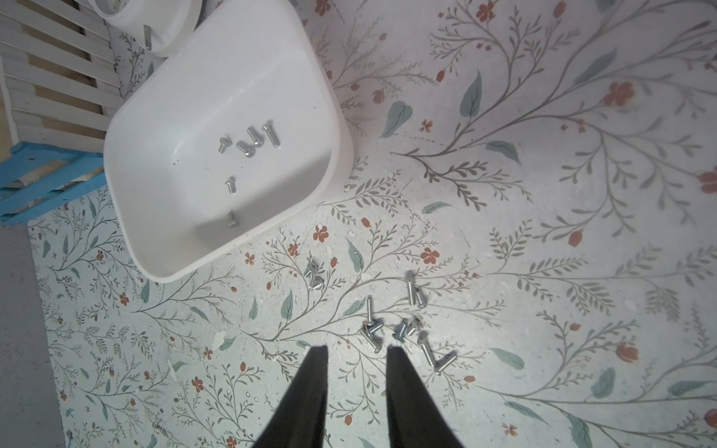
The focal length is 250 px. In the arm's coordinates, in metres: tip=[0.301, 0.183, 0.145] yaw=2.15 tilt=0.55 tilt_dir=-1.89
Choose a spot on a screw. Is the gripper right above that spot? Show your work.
Screw: pixel (267, 128)
Going straight down, the gripper lands at: (410, 275)
Error right in the picture: about -0.145 m
Error up in the picture: about 0.129 m
Picture right, in the arm's axes = (cos(yaw), sin(yaw)) = (cos(2.15), sin(2.15)) = (-0.547, 0.837)
Picture up, in the arm's axes = (-sin(yaw), cos(yaw)) = (-0.837, -0.547)
Move = error right * picture right + error up * picture up = -0.145 * (-0.547, 0.837) + 0.129 * (-0.837, -0.547) = (-0.029, -0.192) m
Target = tip + move = (0.301, 0.183) + (-0.029, -0.192) = (0.272, -0.009) m
Length of the move = sqrt((-0.029)^2 + (-0.192)^2) = 0.194 m
Lined up (within 0.02 m)? 0.194 >= 0.02, so no
